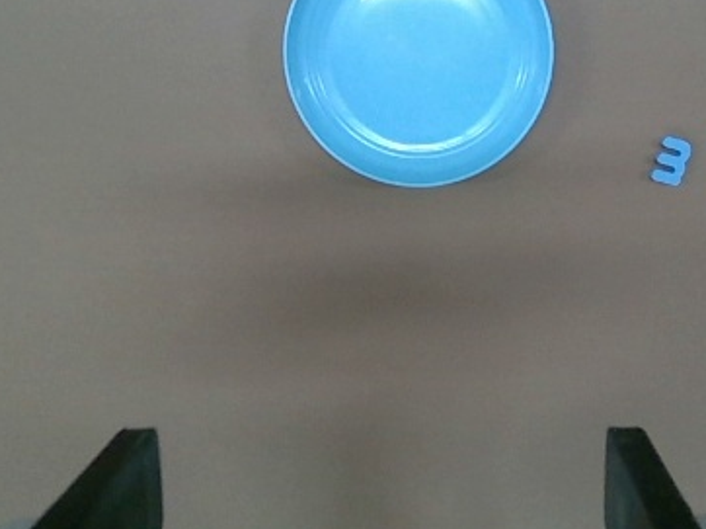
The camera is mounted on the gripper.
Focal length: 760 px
Operator: How far into the scene is the blue plate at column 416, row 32, counting from the camera?
Robot: 57.0 cm
Operator: Along the gripper frame's vertical axis, how far is the blue plate from where the gripper points?
Robot: 12.1 cm up
